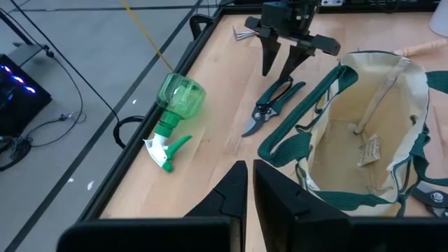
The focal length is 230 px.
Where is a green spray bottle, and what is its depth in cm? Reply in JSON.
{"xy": [180, 94], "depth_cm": 41.7}
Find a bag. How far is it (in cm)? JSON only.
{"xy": [355, 150], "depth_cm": 35.5}
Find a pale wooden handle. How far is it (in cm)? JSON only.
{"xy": [422, 48], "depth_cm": 44.1}
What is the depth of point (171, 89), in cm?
41.1
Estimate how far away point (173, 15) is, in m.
2.691
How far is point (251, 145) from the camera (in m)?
0.399
